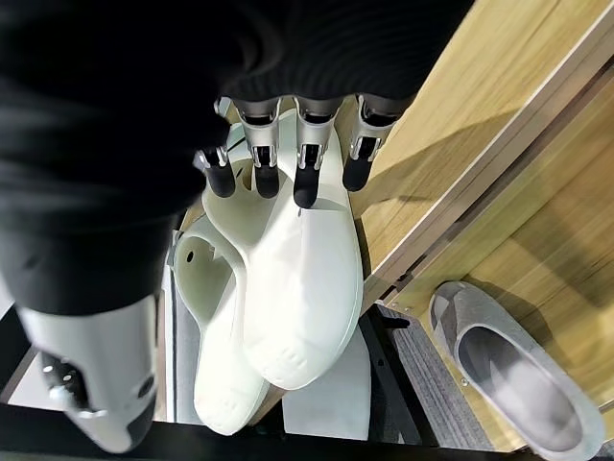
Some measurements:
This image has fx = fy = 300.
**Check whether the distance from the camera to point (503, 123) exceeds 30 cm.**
No.

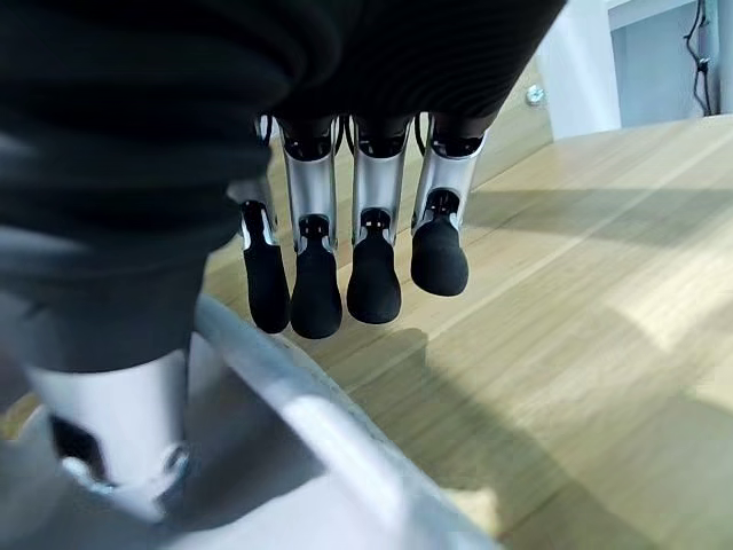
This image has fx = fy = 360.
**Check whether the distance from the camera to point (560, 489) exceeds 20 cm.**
No.

